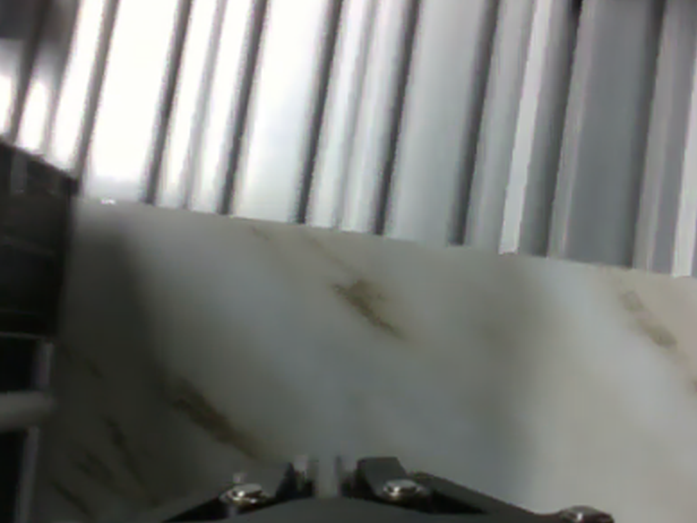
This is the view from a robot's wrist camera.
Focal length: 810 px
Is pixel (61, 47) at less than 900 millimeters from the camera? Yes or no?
Yes
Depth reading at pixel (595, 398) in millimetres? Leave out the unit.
382
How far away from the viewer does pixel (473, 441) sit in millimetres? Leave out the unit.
386
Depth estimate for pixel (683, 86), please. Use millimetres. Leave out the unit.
400
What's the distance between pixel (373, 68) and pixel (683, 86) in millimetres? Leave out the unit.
153
